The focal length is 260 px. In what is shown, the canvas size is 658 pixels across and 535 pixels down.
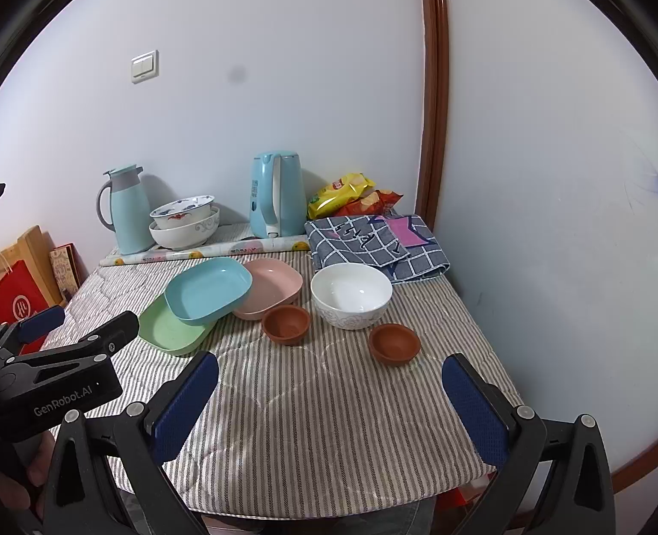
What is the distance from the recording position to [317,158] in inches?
26.81

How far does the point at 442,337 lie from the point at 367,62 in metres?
0.69

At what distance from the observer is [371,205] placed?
566mm

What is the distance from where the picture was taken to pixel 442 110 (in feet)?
1.90

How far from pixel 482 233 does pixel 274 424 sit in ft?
1.87

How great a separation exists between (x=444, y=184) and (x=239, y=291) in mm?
616

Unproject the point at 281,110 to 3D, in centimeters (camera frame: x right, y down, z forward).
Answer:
(-12.6, -41.4, 59.7)

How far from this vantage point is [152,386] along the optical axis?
0.28m

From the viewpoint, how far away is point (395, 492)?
0.631 feet

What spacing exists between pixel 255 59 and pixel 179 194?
1.438ft

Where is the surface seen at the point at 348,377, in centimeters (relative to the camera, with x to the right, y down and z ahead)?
(2.5, 14.3, 32.1)

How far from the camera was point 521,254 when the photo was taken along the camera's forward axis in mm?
410

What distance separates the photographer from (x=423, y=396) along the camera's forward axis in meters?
0.29

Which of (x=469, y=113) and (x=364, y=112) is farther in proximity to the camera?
(x=364, y=112)

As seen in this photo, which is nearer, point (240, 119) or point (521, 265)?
point (521, 265)

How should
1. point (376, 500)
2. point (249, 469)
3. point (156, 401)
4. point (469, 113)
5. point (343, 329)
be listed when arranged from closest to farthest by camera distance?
1. point (156, 401)
2. point (376, 500)
3. point (249, 469)
4. point (343, 329)
5. point (469, 113)

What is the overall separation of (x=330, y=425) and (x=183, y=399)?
9.38 inches

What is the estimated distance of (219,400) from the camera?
283 millimetres

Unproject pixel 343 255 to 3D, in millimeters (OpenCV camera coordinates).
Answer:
(26, -20, 464)

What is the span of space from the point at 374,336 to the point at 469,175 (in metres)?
0.47

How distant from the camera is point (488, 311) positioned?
1.724 ft

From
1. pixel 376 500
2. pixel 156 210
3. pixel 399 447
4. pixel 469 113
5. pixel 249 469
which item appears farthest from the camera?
pixel 156 210

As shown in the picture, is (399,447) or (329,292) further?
(329,292)
